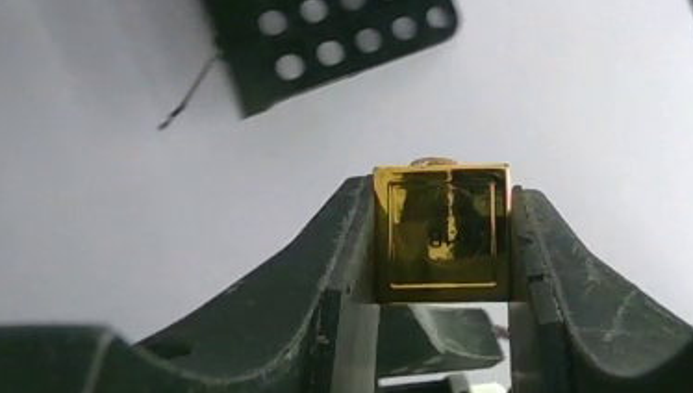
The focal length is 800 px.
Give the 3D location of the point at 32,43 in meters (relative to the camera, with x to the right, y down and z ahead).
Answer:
(-0.287, -0.143, 0.770)

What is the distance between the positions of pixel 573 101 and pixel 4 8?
1.845 ft

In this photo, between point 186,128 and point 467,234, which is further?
point 186,128

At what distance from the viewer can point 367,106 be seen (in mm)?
806

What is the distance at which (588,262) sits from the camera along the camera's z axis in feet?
0.33

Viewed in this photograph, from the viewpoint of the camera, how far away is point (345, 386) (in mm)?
95

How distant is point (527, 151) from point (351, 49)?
21.6 cm

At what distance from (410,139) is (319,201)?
4.30 inches

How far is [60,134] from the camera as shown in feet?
2.56

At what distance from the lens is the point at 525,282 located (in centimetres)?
9.9

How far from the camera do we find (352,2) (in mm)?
762

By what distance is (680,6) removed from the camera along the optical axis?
2.728ft

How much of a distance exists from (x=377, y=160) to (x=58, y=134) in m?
0.30

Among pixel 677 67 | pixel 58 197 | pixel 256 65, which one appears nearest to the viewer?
pixel 256 65

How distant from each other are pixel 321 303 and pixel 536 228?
3.9 centimetres

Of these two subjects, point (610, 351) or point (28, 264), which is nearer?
point (610, 351)

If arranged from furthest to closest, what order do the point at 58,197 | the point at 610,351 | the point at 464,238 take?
the point at 58,197, the point at 464,238, the point at 610,351

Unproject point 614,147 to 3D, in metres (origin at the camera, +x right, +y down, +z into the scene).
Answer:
(0.289, -0.052, 0.833)

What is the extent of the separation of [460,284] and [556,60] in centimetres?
74.0

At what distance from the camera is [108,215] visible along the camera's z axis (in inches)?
31.07

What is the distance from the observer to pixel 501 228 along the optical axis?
130 millimetres

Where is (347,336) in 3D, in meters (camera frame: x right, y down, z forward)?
(0.001, 0.016, 0.097)

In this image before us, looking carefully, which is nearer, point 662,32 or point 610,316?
point 610,316
